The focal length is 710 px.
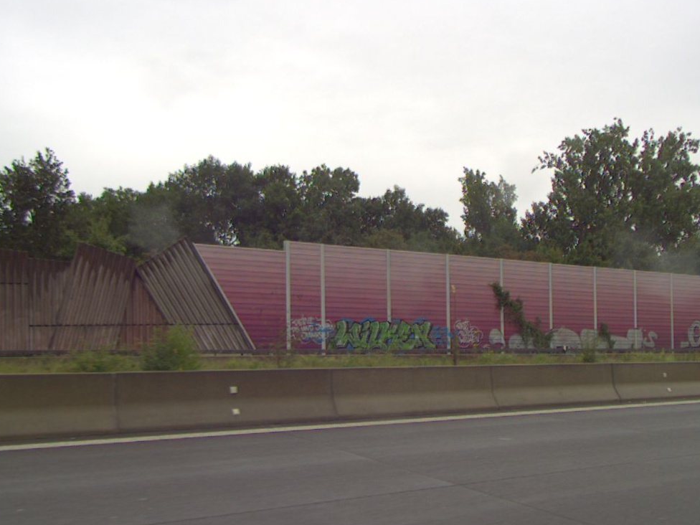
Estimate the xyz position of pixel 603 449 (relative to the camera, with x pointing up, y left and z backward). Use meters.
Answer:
(-2.22, -3.14, -8.70)

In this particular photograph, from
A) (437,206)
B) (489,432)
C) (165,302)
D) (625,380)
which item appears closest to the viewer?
(489,432)

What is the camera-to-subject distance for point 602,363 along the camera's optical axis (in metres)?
15.2

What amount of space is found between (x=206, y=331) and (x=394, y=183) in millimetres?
45925

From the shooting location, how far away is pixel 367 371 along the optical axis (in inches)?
469

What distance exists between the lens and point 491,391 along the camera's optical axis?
13308mm

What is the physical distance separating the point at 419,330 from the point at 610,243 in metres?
22.7

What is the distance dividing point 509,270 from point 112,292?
923 inches

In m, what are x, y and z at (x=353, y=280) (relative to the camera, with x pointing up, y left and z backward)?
(-0.90, -0.15, -37.13)

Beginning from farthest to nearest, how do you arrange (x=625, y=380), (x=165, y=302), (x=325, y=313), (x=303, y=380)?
(x=325, y=313)
(x=165, y=302)
(x=625, y=380)
(x=303, y=380)

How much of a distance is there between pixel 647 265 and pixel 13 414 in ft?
182

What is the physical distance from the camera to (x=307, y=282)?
3576 cm

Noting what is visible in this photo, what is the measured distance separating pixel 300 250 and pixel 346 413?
80.5 ft

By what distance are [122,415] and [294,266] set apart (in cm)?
2599

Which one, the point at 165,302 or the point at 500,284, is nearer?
the point at 165,302

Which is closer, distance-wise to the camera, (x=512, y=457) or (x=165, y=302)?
(x=512, y=457)

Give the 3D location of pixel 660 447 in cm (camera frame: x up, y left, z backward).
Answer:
(-222, -389, -882)

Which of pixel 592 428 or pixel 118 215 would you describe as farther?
pixel 118 215

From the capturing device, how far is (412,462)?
763 cm

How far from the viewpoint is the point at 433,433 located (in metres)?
9.47

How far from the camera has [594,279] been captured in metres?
46.5

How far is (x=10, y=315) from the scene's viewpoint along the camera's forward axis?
93.5ft

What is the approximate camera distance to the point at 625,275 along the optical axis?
48313mm
